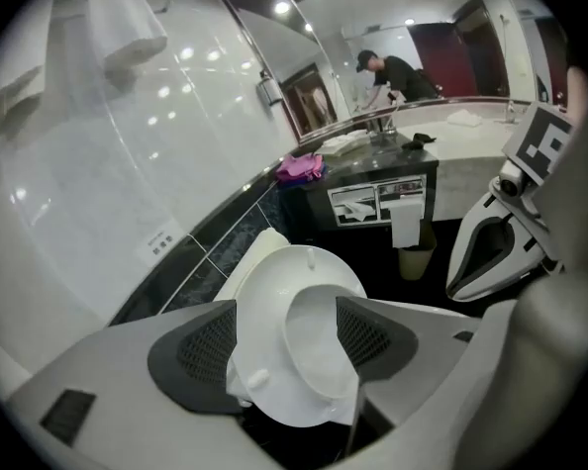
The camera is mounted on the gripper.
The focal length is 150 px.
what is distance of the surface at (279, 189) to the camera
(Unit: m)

0.560 m

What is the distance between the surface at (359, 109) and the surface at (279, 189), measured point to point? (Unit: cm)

74.3 cm

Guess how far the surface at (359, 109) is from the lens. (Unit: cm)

69.0 cm

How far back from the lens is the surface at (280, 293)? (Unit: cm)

21.0 cm

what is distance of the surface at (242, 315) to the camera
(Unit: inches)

6.7 in

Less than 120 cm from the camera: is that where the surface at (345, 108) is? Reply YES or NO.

YES

